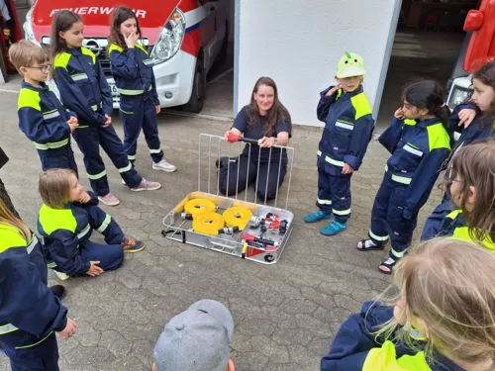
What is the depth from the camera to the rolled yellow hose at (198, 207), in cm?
390.2
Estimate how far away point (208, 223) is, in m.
3.652
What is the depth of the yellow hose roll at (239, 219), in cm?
380.3
